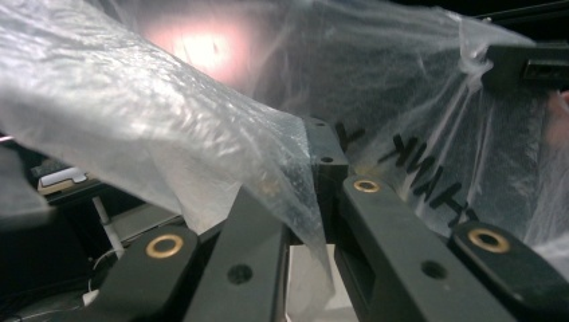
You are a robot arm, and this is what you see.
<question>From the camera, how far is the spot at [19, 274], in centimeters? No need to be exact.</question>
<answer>Roughly 138 cm from the viewpoint.</answer>
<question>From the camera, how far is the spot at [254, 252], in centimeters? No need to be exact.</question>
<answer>Roughly 6 cm from the viewpoint.</answer>
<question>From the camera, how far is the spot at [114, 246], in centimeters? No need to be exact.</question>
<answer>Roughly 145 cm from the viewpoint.</answer>
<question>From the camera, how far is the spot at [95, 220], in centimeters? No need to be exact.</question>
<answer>Roughly 146 cm from the viewpoint.</answer>
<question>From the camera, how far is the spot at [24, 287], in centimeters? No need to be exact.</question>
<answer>Roughly 140 cm from the viewpoint.</answer>
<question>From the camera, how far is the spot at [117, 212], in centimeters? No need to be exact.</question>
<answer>Roughly 148 cm from the viewpoint.</answer>
